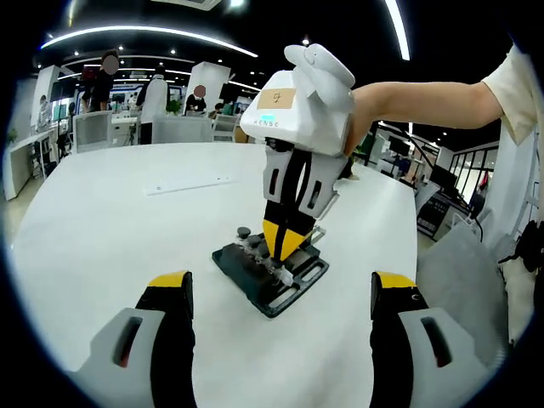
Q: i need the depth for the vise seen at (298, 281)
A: Roughly 10in.
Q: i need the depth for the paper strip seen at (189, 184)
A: Roughly 18in.
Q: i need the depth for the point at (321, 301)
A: Roughly 9in.
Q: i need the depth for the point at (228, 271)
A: Roughly 9in.
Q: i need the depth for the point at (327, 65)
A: Roughly 3in.
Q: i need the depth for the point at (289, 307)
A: Roughly 8in.
